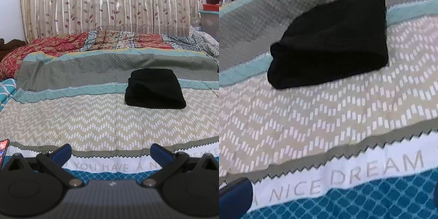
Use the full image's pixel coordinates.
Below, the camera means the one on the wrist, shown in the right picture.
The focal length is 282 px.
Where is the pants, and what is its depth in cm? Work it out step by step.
Location: (331, 41)
Endpoints: (272, 56), (386, 27)
Size in the image = √((386 - 272)² + (56 - 27)²) = 118 px
Actual size ≈ 20.2 cm
Distance = focal length × actual size / size in the image = 282 × 20.2 / 118 = 48.3 cm
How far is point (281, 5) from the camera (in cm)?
72.6
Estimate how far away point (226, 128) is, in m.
0.452
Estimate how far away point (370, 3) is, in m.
0.525
